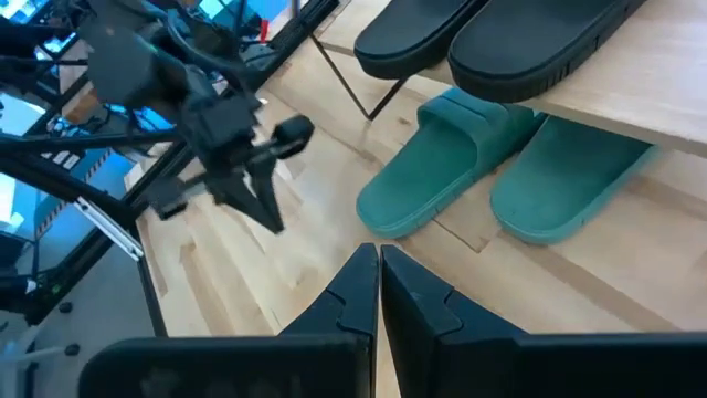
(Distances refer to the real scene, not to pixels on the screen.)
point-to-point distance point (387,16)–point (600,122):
19.4cm.
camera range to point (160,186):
33.5cm.
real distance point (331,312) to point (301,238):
42.3cm.
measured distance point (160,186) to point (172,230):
34.4cm.
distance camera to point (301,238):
48.3cm.
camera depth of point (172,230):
64.1cm.
